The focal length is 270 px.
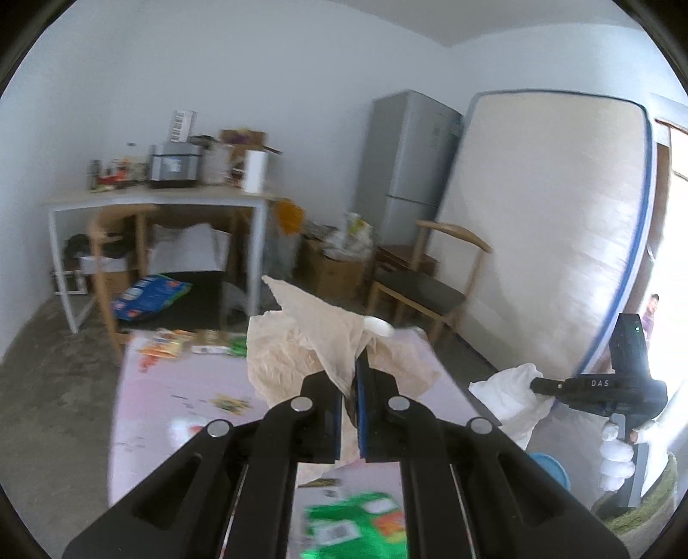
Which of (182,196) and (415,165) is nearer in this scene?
(182,196)

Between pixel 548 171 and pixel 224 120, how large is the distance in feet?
7.543

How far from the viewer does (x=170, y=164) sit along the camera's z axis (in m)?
0.853

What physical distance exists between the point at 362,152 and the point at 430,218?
0.854 m

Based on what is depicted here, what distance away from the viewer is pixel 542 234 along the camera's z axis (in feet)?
3.642

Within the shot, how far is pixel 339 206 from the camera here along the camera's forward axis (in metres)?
2.306

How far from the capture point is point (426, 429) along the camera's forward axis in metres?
0.065

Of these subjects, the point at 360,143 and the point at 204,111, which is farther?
the point at 360,143

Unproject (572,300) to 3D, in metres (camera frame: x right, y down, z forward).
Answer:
(1.119, 0.062, 0.941)

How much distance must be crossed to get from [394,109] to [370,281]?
4.361 feet

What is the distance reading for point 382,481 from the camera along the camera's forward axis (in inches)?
11.60

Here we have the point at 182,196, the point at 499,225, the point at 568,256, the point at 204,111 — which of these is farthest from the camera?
the point at 204,111

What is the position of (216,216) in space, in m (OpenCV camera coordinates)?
(-0.944, -0.528, 1.743)

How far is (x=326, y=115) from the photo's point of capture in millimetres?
1905

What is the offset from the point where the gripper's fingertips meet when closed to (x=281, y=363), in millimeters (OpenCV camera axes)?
(-35, 7, 9)

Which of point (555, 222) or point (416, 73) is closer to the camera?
point (555, 222)

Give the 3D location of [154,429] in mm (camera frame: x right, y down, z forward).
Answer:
(-287, 213, 278)

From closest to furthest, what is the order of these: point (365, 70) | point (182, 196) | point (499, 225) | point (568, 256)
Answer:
point (182, 196) → point (568, 256) → point (499, 225) → point (365, 70)

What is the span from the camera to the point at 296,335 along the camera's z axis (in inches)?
5.76

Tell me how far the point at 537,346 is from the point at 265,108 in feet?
8.209

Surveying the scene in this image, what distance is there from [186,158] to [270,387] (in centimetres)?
116.3

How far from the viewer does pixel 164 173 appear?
0.857 meters

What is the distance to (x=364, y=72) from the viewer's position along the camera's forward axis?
178.2 cm

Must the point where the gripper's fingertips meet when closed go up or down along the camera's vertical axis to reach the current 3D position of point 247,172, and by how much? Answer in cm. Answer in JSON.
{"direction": "up", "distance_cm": 49.3}

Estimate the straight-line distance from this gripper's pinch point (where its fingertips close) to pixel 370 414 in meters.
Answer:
0.054

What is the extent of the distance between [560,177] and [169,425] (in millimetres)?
1774

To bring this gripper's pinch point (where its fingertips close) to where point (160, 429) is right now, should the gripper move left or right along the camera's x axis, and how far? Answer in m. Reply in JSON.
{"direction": "left", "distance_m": 0.278}
